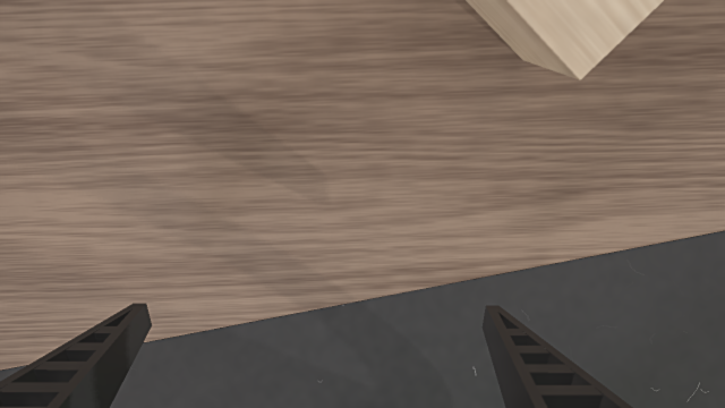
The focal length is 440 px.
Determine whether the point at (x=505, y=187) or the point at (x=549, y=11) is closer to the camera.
The point at (x=549, y=11)
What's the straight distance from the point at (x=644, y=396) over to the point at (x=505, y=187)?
8.8 centimetres
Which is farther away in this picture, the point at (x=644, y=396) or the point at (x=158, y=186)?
The point at (x=644, y=396)
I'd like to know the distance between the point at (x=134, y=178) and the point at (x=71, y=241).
2.7 centimetres
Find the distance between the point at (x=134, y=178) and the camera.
11.1 centimetres
